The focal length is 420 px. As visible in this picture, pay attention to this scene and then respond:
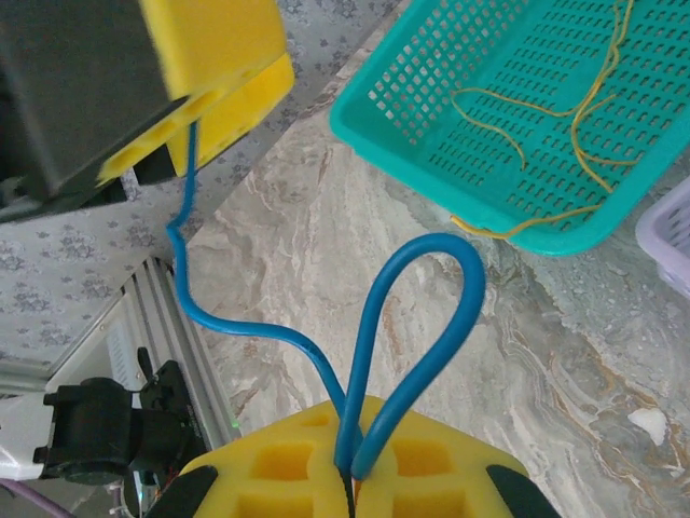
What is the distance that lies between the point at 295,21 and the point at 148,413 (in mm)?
529

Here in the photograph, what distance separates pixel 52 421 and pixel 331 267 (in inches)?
11.45

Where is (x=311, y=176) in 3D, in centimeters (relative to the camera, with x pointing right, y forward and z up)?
(-4.5, 53.3, 10.5)

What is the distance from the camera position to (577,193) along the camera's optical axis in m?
0.341

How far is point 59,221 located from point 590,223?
63.8cm

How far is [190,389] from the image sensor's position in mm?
510

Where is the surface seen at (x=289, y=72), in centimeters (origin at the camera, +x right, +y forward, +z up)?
(-2.2, 16.2, 7.2)

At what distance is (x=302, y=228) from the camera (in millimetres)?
507

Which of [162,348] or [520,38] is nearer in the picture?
[520,38]

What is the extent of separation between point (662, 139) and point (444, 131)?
233 millimetres

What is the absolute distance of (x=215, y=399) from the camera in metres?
0.479

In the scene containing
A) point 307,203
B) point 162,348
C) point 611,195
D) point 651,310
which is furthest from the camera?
point 162,348

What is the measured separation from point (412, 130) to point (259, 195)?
0.243m

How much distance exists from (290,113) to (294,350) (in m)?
0.386

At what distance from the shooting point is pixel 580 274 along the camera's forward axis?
319 millimetres

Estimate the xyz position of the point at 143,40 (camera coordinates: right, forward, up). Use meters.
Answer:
(-0.043, 0.089, 0.047)

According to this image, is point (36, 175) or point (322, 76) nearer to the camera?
point (36, 175)

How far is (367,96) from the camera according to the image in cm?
38.8

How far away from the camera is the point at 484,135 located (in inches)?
16.08

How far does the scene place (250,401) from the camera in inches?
17.75

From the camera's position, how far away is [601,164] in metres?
0.339

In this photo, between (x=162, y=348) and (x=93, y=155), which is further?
(x=162, y=348)

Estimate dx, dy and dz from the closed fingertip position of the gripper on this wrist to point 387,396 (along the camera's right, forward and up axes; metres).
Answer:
(0.035, 0.275, -0.085)

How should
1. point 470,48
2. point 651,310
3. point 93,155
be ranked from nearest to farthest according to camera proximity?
point 93,155
point 651,310
point 470,48

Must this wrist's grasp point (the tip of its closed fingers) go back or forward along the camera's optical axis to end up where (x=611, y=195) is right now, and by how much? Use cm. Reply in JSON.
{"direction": "forward", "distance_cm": 13.3}

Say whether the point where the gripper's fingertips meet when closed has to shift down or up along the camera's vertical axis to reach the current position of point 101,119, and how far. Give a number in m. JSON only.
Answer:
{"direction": "up", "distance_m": 0.066}

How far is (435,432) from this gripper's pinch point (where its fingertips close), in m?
0.025
